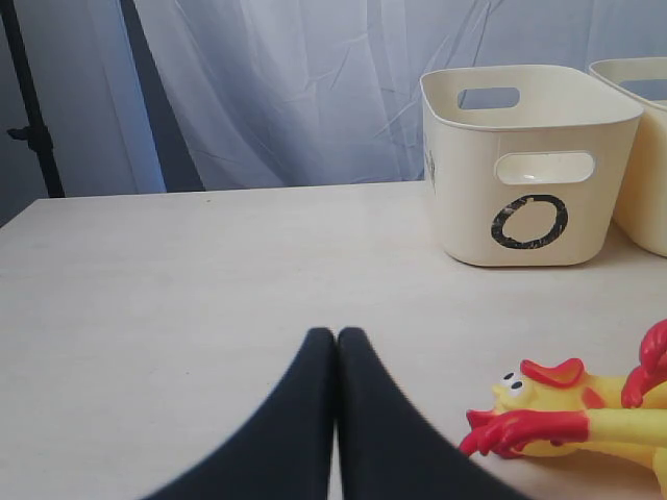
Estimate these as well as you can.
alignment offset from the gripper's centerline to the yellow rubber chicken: 11.4 cm to the right; 10.7 cm down
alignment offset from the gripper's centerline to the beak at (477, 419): 8.4 cm to the right; 14.1 cm down
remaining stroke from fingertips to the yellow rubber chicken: 11.1 cm
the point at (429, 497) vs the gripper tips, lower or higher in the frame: lower
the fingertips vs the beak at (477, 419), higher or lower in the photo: higher
